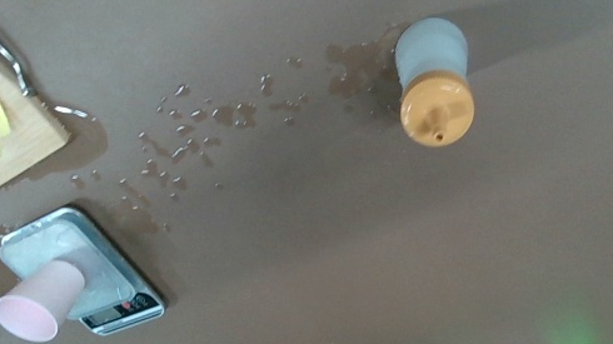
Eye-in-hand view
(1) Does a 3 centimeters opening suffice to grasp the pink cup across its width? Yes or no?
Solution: No
